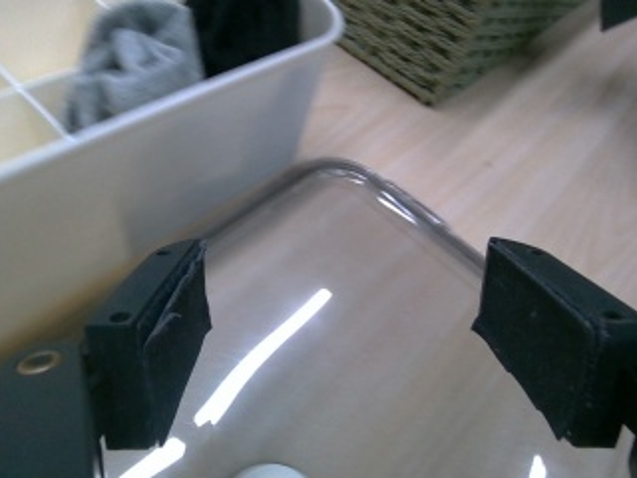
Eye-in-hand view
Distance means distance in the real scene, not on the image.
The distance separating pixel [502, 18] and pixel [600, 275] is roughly 16.7 centimetres.
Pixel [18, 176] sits 10.6 centimetres from the camera.
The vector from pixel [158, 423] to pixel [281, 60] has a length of 12.6 centimetres.
